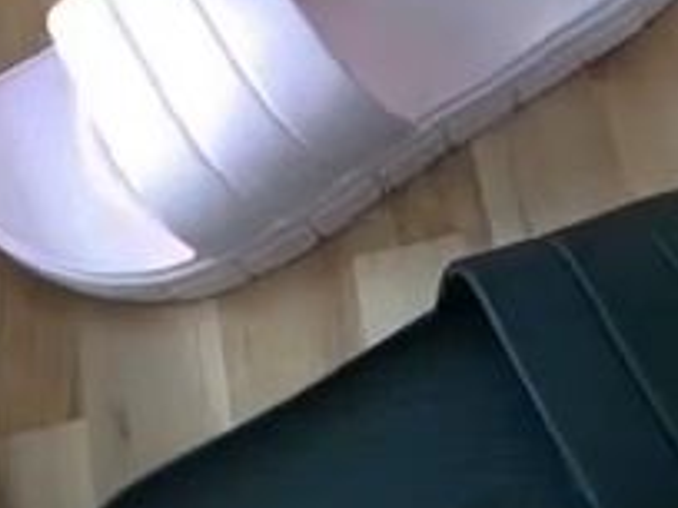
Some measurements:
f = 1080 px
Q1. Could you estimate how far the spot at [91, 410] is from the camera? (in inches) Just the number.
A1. 13.6

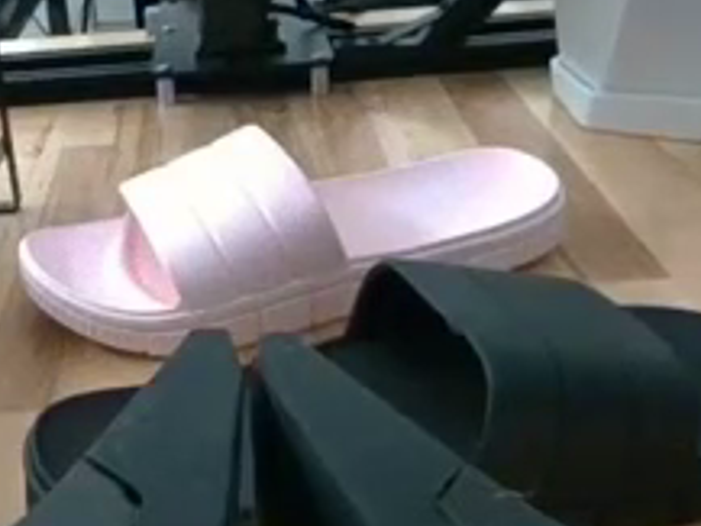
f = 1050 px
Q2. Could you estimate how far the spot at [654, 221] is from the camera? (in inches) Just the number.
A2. 21.4

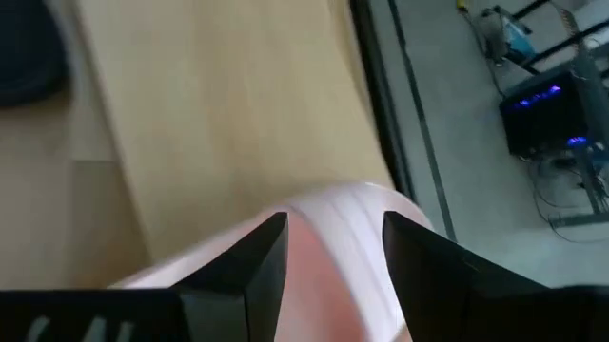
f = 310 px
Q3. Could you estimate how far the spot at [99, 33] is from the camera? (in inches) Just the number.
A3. 7.1

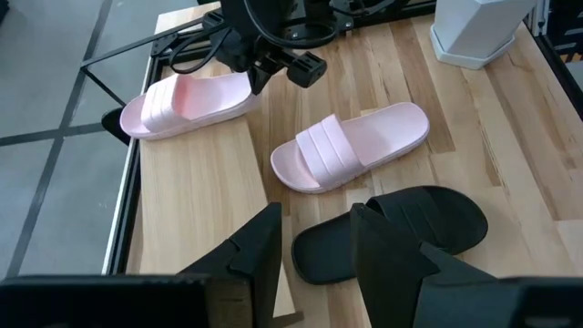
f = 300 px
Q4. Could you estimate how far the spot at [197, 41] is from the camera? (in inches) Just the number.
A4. 26.1

